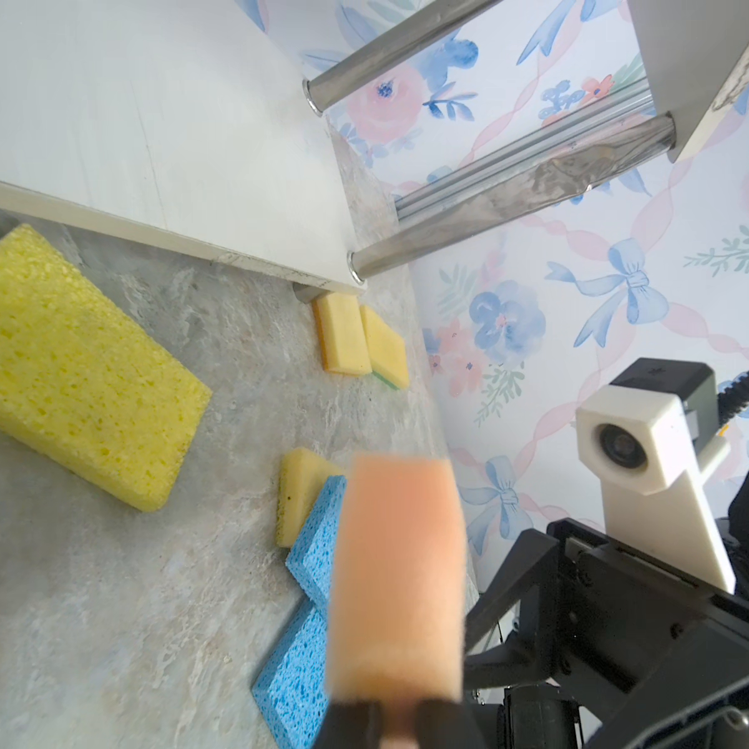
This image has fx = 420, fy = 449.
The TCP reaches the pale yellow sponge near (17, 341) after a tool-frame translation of 160 mm to the left, 23 mm up and 109 mm forward.
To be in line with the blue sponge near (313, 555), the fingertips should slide 55 mm to the left.
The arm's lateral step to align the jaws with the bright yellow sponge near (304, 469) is 68 mm to the left.
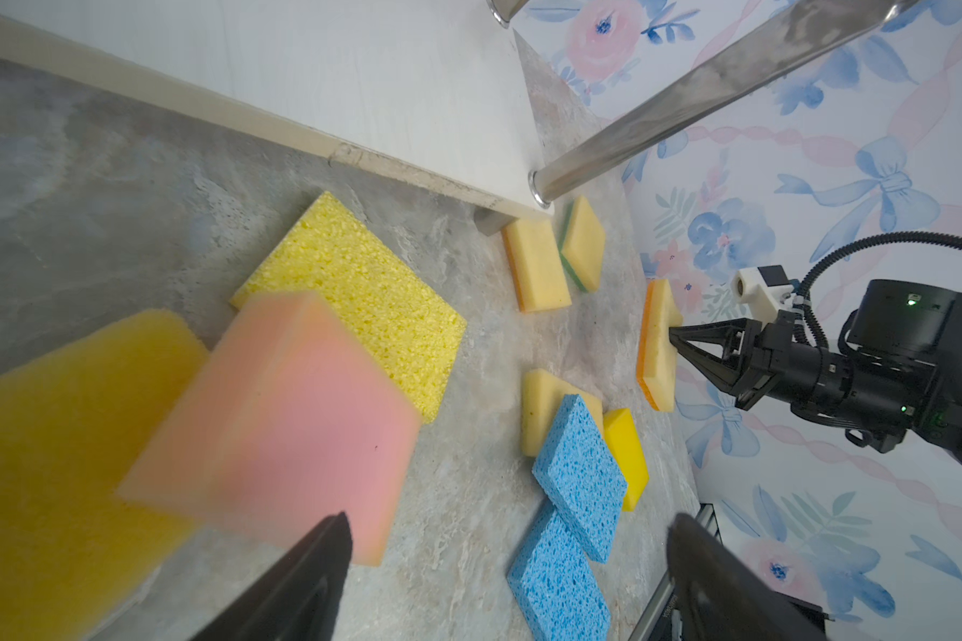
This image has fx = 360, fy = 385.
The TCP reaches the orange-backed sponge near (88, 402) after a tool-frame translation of 132 mm to the left, 16 mm up and 33 mm forward.
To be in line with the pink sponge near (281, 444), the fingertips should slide 73 mm to the left.
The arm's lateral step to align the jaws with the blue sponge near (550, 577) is 35 mm to the right.
